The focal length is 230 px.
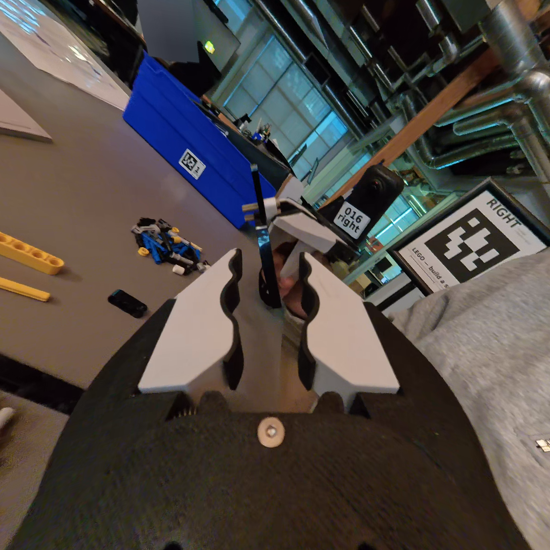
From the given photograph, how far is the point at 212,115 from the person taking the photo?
412mm

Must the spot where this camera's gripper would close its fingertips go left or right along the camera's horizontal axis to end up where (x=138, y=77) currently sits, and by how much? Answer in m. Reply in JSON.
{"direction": "left", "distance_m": 0.210}

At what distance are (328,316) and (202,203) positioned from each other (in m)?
0.370

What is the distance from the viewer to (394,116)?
3.790 meters

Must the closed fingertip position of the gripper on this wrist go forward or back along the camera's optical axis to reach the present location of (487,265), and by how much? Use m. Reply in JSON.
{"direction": "forward", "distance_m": 0.468}

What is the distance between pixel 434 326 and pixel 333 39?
5.706 m

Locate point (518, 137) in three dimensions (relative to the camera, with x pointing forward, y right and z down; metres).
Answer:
(2.043, 2.152, -1.214)

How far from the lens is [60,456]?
1.96 inches

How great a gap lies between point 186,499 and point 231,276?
3.02 inches

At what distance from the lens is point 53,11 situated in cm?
307.5

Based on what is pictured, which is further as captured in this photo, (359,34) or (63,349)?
(359,34)

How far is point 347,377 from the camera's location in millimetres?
65

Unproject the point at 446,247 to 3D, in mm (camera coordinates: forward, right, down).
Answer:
(660, 489, -80)

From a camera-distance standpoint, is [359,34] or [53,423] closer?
[53,423]

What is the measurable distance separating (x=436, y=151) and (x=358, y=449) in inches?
183.63

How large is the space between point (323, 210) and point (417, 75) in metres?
2.372

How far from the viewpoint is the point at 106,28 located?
69.37 inches

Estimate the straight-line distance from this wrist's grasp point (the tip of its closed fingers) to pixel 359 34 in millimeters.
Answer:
5019

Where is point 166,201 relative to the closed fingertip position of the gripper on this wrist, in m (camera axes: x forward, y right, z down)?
(0.153, -0.143, -0.083)

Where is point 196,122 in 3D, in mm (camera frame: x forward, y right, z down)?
(368, -125, -244)

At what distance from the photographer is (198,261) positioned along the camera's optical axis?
0.836ft

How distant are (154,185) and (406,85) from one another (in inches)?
186.35

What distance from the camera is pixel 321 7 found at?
139.77 inches

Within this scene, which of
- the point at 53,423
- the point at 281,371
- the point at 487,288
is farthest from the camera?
the point at 487,288

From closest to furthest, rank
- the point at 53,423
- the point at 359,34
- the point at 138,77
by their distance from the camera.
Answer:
the point at 53,423 → the point at 138,77 → the point at 359,34

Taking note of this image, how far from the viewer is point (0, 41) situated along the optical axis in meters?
0.267

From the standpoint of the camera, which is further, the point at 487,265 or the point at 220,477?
the point at 487,265
